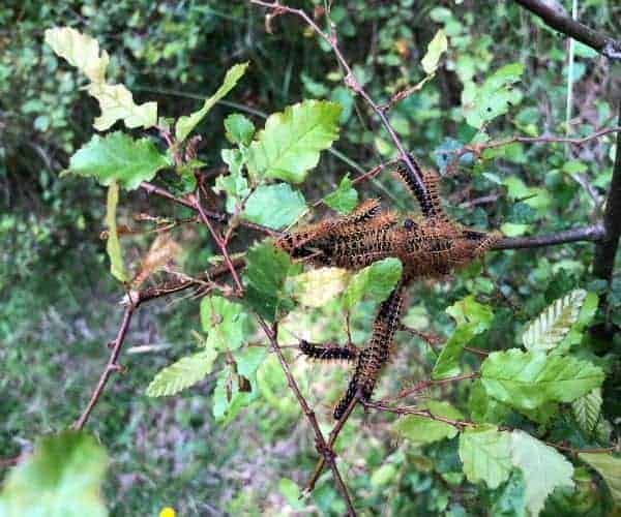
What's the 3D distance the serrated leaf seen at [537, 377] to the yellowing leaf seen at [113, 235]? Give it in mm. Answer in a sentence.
The serrated leaf seen at [537, 377] and the yellowing leaf seen at [113, 235] sit about 203 mm from each other.

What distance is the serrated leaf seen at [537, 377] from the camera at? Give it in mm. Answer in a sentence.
The picture puts the serrated leaf seen at [537, 377] at a depth of 436 mm.

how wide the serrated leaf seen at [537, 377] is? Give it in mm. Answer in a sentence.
The real-world width of the serrated leaf seen at [537, 377] is close to 25 mm.

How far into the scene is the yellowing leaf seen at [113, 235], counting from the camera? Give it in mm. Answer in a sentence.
Relative to the camera, the yellowing leaf seen at [113, 235] sits at a depth of 380 mm.

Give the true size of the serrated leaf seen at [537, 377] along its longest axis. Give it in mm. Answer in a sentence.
The object referred to as the serrated leaf seen at [537, 377] is roughly 56 mm long.

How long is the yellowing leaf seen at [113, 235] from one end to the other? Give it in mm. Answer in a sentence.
At its longest, the yellowing leaf seen at [113, 235] measures roughly 39 mm.

